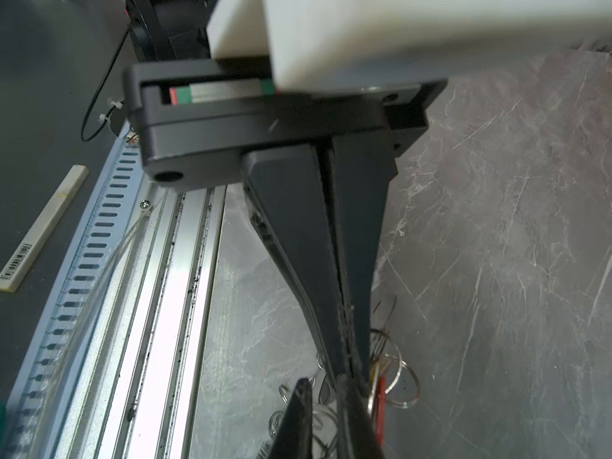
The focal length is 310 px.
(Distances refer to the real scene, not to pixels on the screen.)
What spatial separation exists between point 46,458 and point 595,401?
1.468 feet

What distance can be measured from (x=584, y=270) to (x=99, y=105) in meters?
0.61

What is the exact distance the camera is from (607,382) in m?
0.28

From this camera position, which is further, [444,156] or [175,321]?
[444,156]

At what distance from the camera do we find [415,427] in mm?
256

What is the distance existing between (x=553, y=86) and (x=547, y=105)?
0.192 feet

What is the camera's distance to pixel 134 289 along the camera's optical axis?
298 mm

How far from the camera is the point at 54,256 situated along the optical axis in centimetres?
30.6

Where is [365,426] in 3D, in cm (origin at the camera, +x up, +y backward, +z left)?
(-4.3, -7.3, -1.4)

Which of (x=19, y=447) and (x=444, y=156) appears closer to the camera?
(x=19, y=447)

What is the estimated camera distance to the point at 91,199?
0.34 m

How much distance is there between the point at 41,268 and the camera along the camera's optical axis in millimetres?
301

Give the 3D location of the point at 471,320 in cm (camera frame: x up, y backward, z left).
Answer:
(-8.4, -30.0, -16.5)

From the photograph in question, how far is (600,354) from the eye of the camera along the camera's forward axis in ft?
0.95

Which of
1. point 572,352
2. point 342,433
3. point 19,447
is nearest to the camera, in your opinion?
point 342,433

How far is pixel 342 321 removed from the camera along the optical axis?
100 millimetres

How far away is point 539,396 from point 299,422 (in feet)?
1.00

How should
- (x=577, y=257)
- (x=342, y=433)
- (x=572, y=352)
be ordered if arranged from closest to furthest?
(x=342, y=433) → (x=572, y=352) → (x=577, y=257)

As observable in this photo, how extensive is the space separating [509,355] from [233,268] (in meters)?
0.28

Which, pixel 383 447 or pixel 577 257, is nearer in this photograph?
pixel 383 447

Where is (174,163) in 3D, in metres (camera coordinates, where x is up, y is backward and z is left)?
(0.017, -0.084, 0.035)

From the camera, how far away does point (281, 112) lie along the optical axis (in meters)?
0.09

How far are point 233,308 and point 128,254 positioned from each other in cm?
11.6
